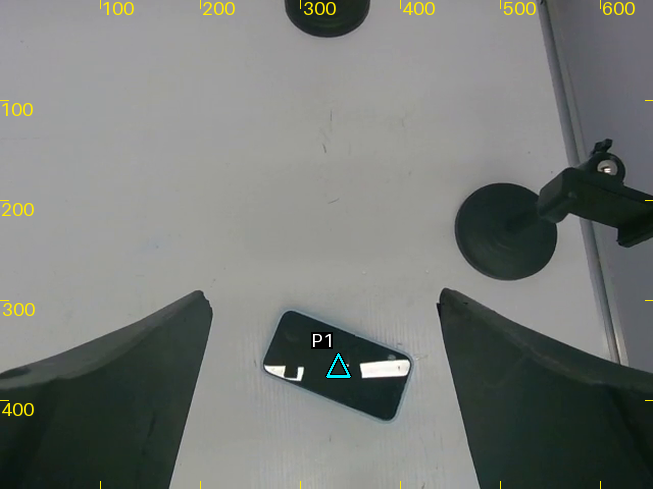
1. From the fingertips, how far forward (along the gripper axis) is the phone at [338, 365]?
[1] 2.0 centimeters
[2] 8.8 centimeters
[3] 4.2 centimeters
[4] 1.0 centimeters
2
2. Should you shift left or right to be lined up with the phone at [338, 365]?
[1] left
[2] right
2
